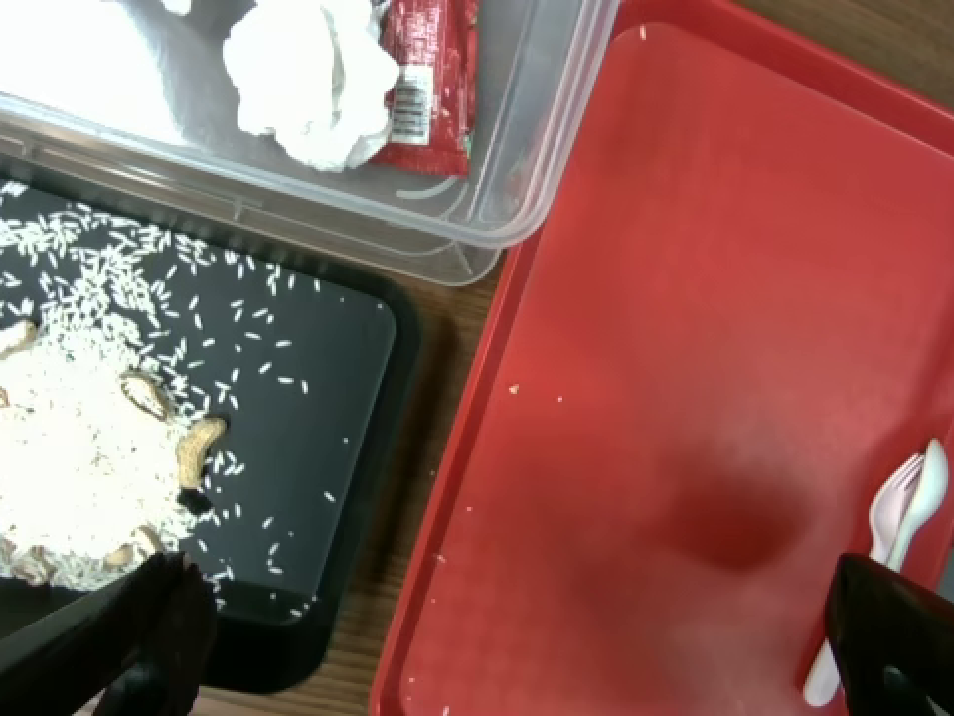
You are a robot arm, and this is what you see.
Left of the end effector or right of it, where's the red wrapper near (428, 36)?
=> It's left for the red wrapper near (428, 36).
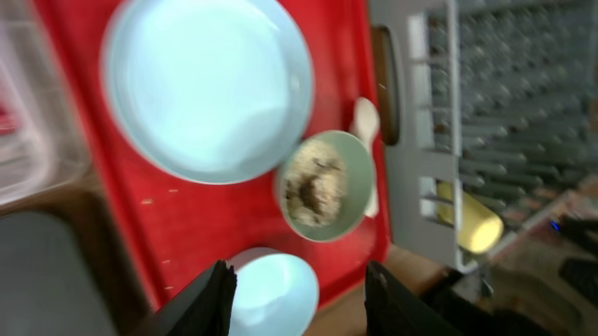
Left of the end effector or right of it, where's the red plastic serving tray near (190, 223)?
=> It's left for the red plastic serving tray near (190, 223).
